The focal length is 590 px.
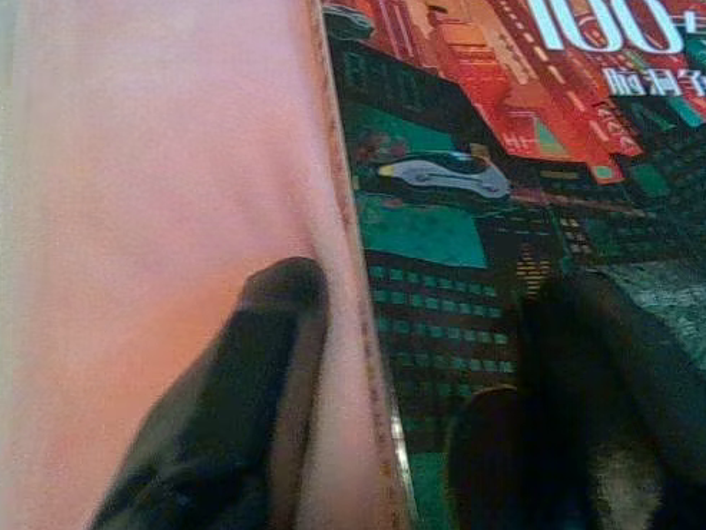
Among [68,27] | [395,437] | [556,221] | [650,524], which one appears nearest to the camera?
[650,524]

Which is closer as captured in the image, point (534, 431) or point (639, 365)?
point (639, 365)

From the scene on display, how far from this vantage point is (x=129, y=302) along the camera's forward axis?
0.104 m

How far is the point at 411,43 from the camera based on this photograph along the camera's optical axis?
0.126 m

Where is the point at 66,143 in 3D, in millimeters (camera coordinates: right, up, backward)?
(-60, 25, -123)

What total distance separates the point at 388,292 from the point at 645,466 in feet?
0.160

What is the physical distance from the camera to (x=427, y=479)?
3.29 inches

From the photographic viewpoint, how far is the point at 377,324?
0.317 feet

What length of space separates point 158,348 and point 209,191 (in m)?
0.031

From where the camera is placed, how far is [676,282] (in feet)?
0.363

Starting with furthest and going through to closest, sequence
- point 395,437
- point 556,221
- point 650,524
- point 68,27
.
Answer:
point 68,27 → point 556,221 → point 395,437 → point 650,524

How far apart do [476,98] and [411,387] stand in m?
0.066

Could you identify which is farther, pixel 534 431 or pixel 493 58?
pixel 493 58

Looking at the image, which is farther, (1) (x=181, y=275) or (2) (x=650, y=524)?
(1) (x=181, y=275)

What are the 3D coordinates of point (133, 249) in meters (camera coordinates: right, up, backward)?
(-0.040, 0.003, -0.109)

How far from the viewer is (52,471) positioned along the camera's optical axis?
95 millimetres

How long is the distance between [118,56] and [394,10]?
0.206 ft

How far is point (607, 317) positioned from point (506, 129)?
0.056 m

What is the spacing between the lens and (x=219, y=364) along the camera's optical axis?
0.234ft

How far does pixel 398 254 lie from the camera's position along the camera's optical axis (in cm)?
10.2

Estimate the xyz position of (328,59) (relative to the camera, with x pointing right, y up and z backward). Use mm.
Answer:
(-5, 44, -121)

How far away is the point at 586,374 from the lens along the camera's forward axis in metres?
0.075
